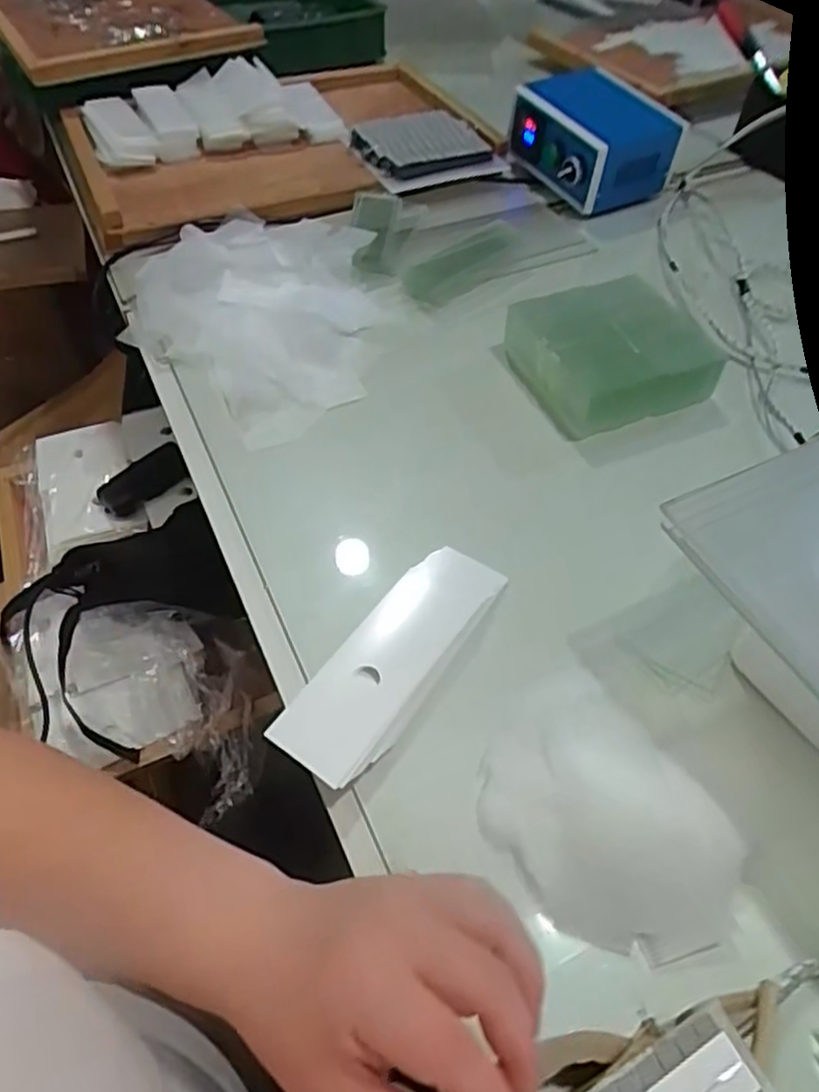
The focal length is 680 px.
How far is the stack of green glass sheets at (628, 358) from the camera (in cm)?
60.0
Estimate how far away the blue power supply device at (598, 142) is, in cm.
80.4
